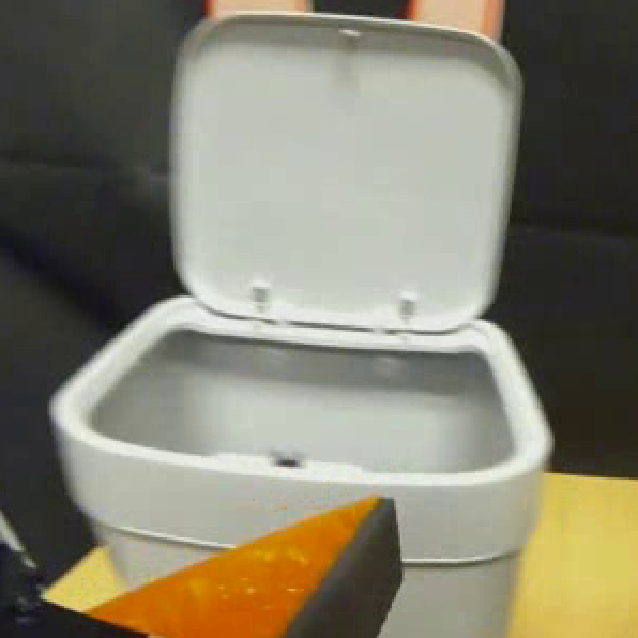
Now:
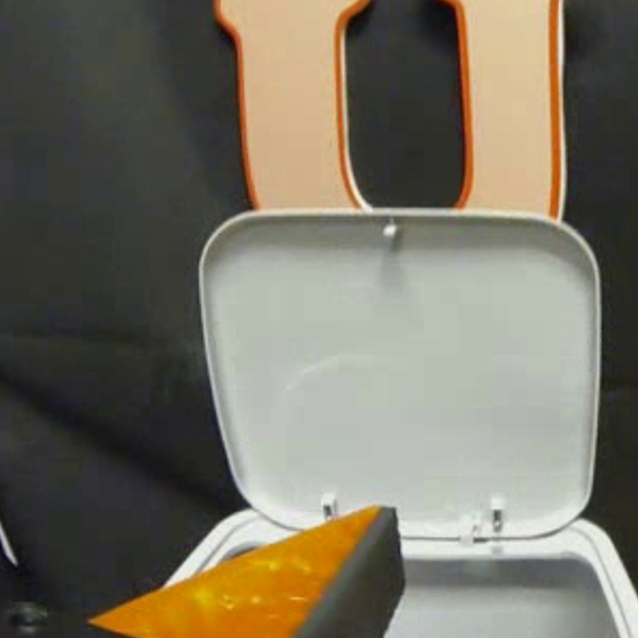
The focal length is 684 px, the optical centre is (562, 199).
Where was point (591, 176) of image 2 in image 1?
[524, 23]
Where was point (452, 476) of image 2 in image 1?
[371, 268]
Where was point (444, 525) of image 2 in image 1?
[359, 315]
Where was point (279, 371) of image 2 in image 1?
[234, 155]
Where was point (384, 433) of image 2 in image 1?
[315, 224]
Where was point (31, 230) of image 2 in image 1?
[0, 63]
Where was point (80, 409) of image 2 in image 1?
[22, 237]
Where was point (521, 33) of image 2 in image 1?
out of view
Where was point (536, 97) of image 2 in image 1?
out of view
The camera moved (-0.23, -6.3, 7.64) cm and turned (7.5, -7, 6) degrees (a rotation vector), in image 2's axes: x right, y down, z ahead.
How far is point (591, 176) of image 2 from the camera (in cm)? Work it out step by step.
Same point in image 1: (524, 23)
Lens distortion: too large to triangulate
Estimated depth ≈ 48.5 cm
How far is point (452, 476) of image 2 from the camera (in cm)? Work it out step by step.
Same point in image 1: (371, 268)
Lens distortion: too large to triangulate
Estimated depth ≈ 34.4 cm
